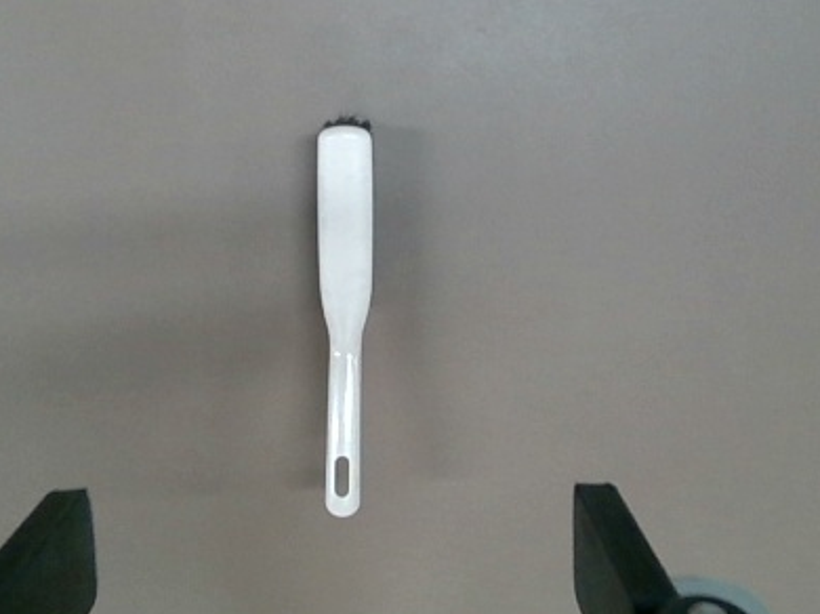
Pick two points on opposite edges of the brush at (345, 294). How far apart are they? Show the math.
Actual span: about 29.8 cm
Opposite edges: (345, 118), (345, 516)
Apparent span = 516 - 118 = 398 px
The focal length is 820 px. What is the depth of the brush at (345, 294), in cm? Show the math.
Depth = focal length * actual span / apparent span = 820 * 29.8 / 398 = 61.4 cm
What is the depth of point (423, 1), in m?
0.609
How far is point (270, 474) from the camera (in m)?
0.656
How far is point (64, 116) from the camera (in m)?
0.621
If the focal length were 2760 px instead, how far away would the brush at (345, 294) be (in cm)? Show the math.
Depth = focal length * actual span / apparent span = 2760 * 29.8 / 398 = 206.7 cm
